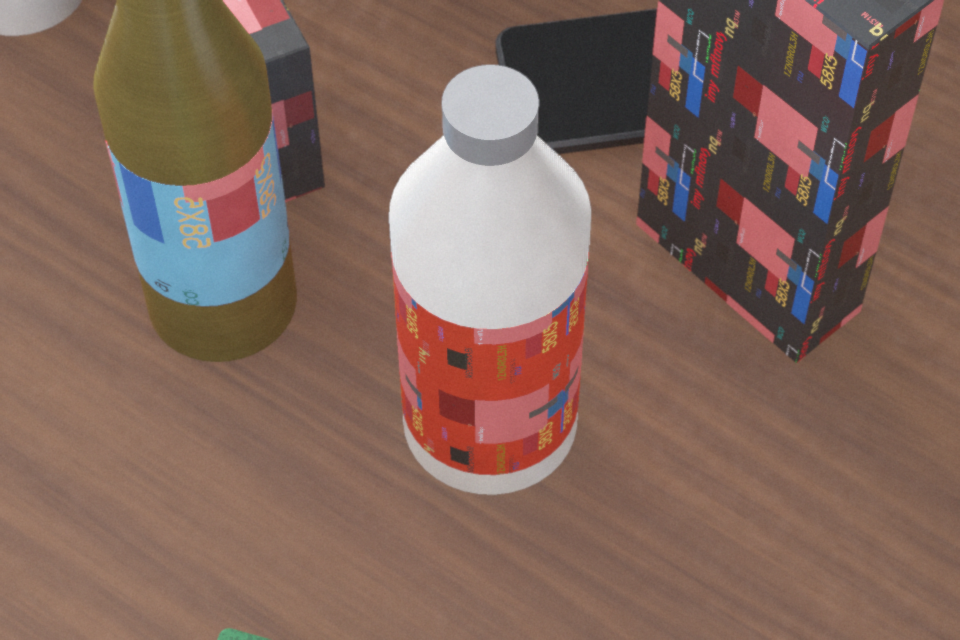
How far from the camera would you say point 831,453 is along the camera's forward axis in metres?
0.799

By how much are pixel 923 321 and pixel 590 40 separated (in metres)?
0.191

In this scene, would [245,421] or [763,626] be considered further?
[245,421]

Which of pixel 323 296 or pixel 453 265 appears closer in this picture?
pixel 453 265

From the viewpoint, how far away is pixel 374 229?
0.858 m

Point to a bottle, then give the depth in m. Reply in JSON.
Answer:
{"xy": [490, 290], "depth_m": 0.677}

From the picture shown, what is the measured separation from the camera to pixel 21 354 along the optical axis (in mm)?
825

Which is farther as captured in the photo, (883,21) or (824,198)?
(824,198)

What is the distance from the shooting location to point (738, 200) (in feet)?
2.566

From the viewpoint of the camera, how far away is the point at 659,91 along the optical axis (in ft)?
2.562

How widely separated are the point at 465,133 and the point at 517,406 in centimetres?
13.2

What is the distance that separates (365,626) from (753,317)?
0.199 m

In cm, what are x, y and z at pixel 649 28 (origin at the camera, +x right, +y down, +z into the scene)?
(7.4, -12.7, 90.7)

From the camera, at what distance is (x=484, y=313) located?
686 millimetres

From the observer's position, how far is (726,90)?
744 millimetres

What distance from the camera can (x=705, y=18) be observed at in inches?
28.64

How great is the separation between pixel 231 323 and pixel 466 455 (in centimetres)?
10.8

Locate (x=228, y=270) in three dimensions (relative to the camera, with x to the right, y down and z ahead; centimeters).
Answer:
(-9.3, -1.8, 77.3)
